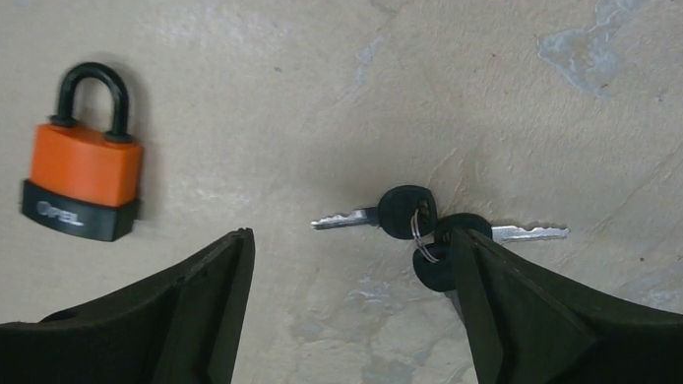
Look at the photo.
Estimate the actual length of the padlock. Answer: I'd guess 0.071 m.
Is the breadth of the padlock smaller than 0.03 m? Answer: No
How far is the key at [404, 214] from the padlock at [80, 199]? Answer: 0.136 m
